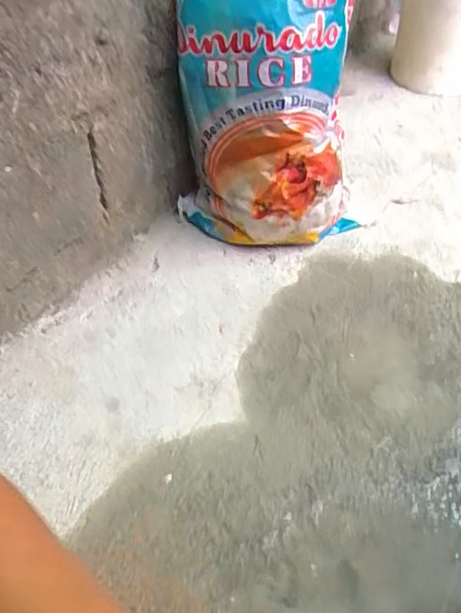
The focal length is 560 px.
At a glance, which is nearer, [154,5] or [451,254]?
[154,5]

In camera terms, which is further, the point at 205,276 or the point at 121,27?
the point at 205,276

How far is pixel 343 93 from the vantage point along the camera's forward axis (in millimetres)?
1621

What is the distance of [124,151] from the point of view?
1033 mm

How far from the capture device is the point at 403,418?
0.902 meters

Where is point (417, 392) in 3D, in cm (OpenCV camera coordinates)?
(31.5, 14.4, 93.6)

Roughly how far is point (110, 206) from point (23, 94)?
0.982 ft

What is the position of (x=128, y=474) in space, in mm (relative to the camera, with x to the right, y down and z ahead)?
(-149, 244, 830)

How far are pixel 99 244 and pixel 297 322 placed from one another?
0.412 m

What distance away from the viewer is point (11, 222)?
87.2cm

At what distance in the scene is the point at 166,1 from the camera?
38.38 inches

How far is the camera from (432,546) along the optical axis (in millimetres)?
767

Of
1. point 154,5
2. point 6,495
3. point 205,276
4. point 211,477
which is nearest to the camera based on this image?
point 6,495

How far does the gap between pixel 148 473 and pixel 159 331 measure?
27.2cm

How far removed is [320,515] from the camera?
79.2cm

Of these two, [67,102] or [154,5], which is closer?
[67,102]

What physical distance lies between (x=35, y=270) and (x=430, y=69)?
1.235 metres

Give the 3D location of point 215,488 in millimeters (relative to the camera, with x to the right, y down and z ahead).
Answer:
(-21, 262, 819)

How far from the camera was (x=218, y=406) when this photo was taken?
3.012 ft

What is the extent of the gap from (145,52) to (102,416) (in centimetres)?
62.9

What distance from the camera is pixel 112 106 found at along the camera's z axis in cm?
95.3

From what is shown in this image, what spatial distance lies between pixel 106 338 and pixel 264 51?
56.2 cm

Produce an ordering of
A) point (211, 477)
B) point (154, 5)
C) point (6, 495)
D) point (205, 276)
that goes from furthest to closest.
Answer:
1. point (205, 276)
2. point (154, 5)
3. point (211, 477)
4. point (6, 495)
